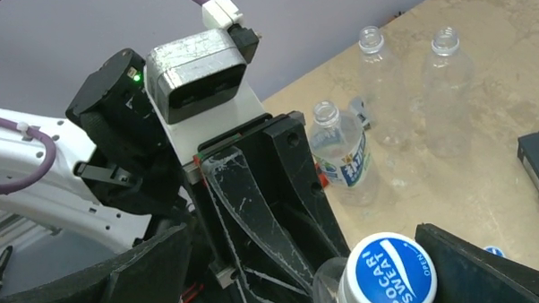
<question>Where should a robot be, right or left of the cap at pixel (387, 286), to push it away from the side edge of the picture it's nearest?</question>
<answer>right</answer>
<question>If the cap at pixel (387, 286) and the labelled bottle at pixel (339, 149) were towed in a line straight toward the camera, would the labelled bottle at pixel (339, 149) be in front?</question>
<answer>no</answer>
<question>If the gripper must move toward the labelled bottle at pixel (339, 149), should it shift right or left in this view?</question>
<answer>right</answer>
<question>To reach the cap at pixel (387, 286) from the image centre, should the gripper move away from or towards the image's left edge?</question>
<answer>away from</answer>
<question>If an ultrasonic sensor beside the lens pinged both, which echo would return last: the labelled bottle at pixel (339, 149) or the cap at pixel (387, 286)?</question>
<answer>the labelled bottle</answer>
<question>To bring the labelled bottle at pixel (339, 149) within the gripper's grasp, should the gripper travel toward the camera image's right side?</question>
<answer>yes</answer>
